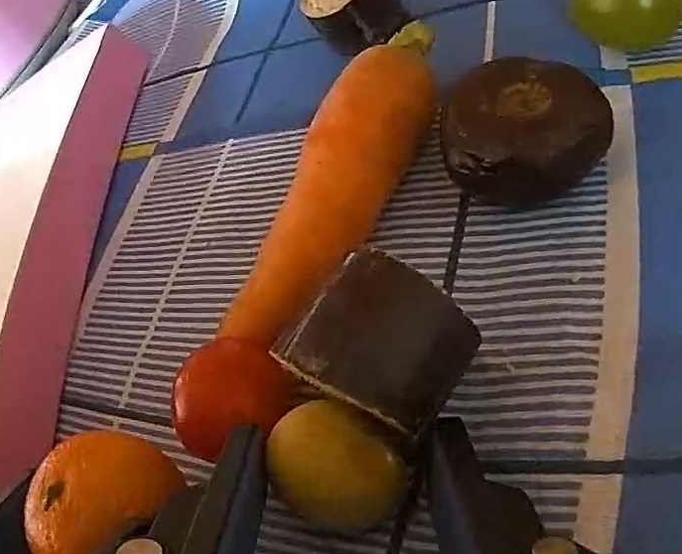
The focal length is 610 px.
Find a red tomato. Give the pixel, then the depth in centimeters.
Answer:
[227, 396], 13.0 centimeters

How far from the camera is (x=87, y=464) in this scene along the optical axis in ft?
0.37

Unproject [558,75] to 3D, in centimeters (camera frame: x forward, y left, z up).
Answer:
(13.6, -5.3, 4.9)

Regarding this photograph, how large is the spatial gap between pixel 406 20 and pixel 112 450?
0.577 ft

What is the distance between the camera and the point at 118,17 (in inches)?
13.80

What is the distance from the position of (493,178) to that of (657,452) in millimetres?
71

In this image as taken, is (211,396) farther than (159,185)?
No

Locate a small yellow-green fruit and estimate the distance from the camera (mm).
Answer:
(337, 463), 110 mm

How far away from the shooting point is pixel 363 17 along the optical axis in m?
0.20

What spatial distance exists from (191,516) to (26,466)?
4.19 inches

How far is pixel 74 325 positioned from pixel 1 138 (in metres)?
0.19

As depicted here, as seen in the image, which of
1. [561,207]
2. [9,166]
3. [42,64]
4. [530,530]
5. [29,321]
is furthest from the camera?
[42,64]

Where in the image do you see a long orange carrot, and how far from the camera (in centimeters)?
[337,178], 15.3 centimeters

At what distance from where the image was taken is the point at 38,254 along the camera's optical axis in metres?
0.19

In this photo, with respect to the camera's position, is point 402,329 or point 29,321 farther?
point 29,321

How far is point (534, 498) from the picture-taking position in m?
0.11

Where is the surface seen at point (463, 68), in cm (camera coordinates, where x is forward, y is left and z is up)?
(18.4, -3.9, 6.6)

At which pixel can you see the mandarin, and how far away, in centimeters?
(93, 495), 11.0 centimeters

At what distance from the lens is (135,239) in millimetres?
214

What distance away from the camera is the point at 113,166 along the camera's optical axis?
0.802 ft

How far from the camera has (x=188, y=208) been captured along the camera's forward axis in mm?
210
